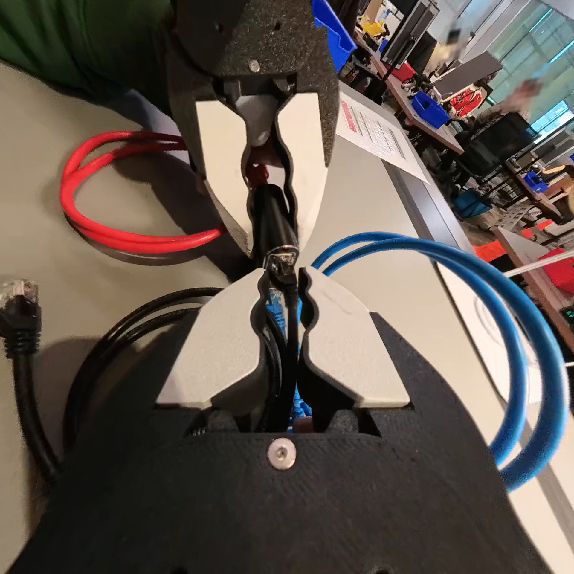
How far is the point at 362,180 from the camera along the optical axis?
0.401 metres

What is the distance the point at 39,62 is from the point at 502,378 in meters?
0.581

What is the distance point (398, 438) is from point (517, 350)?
79 mm

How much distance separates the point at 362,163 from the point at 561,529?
525 millimetres

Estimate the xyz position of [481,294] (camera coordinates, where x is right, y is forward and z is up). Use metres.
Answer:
(0.084, 0.104, -0.003)

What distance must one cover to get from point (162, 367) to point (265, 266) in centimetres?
8.7

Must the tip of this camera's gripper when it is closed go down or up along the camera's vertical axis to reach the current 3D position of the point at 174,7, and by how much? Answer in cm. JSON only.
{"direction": "up", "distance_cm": 14.0}

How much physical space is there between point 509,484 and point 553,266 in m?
1.900

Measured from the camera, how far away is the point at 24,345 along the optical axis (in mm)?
116

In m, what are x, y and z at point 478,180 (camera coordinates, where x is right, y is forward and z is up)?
(2.695, 3.389, 1.500)

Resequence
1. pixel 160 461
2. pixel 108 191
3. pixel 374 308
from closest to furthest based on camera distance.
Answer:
pixel 160 461 → pixel 108 191 → pixel 374 308

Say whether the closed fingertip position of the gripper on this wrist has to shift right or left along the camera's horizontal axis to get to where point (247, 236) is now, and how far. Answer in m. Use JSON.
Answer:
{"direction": "left", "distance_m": 0.024}

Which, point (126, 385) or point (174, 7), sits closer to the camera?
point (126, 385)

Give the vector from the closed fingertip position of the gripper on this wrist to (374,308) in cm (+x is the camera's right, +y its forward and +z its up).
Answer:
(9.8, 12.1, -3.2)

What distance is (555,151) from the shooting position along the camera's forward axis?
263.3cm

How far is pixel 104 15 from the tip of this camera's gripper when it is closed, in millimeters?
232

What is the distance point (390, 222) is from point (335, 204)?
0.108 metres

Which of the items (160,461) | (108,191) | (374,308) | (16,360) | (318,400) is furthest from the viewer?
(374,308)

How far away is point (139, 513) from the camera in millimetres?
42

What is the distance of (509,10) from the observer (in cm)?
483.5

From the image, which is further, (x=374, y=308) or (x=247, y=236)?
(x=374, y=308)

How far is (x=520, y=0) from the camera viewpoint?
480.9cm

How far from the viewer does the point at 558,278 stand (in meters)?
1.314

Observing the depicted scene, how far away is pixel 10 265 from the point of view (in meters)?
0.135

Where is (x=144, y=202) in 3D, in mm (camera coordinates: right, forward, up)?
(-114, 194, 68)

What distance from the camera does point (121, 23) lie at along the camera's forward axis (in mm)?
176

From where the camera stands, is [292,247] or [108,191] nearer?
[292,247]
